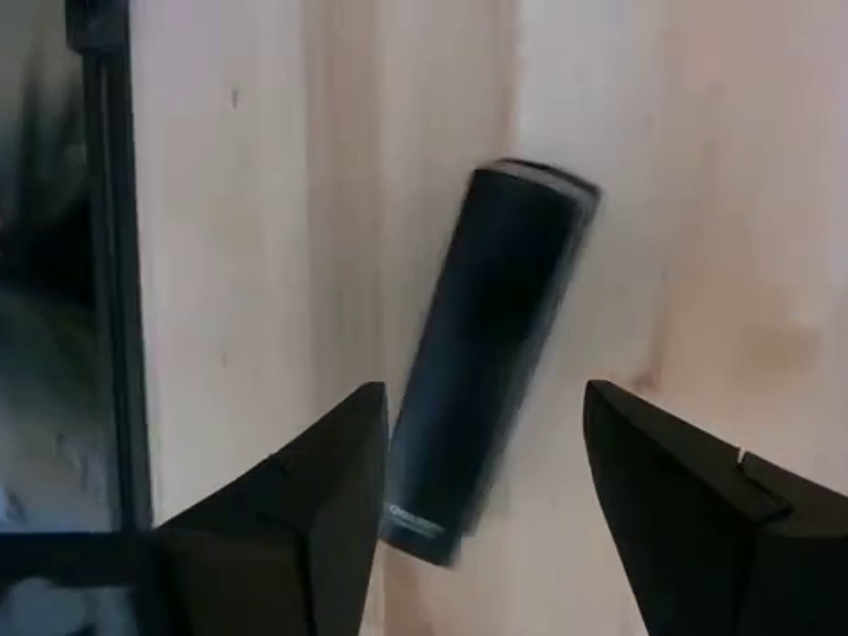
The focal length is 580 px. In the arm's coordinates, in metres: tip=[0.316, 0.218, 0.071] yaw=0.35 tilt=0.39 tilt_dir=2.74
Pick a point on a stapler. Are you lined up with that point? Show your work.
Stapler: at (490, 361)
Where the gripper would land: (545, 355)
Offset right in the picture ≈ -0.016 m
Offset up in the picture ≈ 0.000 m
Picture right, in the arm's axes = (cos(yaw), sin(yaw)) = (cos(0.35), sin(0.35)) = (0.939, 0.343)
Picture up, in the arm's axes = (-sin(yaw), cos(yaw)) = (-0.343, 0.939)
Move = offset right × picture right + offset up × picture up = -0.016 × (0.939, 0.343) + 0.000 × (-0.343, 0.939) = (-0.015, -0.005) m
Goal = tip + move = (0.316, 0.218) + (-0.015, -0.005) = (0.301, 0.213) m
Length of the move = √((-0.015)² + (-0.005)²) = 0.016 m
Lined up (within 0.02 m)? 0.016 < 0.02, so yes
